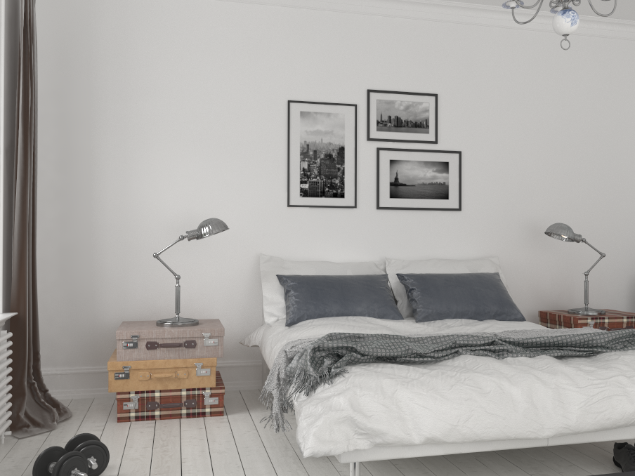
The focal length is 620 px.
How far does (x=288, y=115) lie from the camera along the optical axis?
15.5 ft

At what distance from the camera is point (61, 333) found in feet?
14.4

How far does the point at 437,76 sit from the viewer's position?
5.02 m

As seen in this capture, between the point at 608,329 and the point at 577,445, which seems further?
the point at 608,329

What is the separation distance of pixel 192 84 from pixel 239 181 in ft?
2.56

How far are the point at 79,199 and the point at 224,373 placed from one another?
162 centimetres

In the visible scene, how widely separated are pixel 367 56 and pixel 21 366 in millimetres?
3272

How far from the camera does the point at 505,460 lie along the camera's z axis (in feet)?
10.1

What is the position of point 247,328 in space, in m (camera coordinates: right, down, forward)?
(-0.52, 0.68, 4.66)

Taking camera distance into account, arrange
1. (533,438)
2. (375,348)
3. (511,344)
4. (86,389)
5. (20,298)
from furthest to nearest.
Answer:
(86,389) > (20,298) > (511,344) > (375,348) > (533,438)

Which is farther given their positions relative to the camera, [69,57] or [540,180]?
[540,180]

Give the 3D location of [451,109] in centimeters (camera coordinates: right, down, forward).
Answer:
(109, -105, 505)

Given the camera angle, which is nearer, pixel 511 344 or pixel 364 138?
pixel 511 344

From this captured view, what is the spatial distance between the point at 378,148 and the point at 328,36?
3.11 ft

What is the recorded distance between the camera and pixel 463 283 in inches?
175

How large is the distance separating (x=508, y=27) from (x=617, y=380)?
11.2ft

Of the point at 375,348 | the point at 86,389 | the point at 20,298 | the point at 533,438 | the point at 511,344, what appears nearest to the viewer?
the point at 533,438

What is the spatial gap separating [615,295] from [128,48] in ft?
14.6

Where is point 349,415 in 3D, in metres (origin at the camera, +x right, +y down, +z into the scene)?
(0.12, 0.68, 2.40)

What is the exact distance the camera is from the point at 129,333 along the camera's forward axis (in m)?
3.78

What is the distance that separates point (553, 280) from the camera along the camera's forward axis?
5.23 metres

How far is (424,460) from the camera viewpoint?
3.10 metres

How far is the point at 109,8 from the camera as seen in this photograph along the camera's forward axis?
4.47m
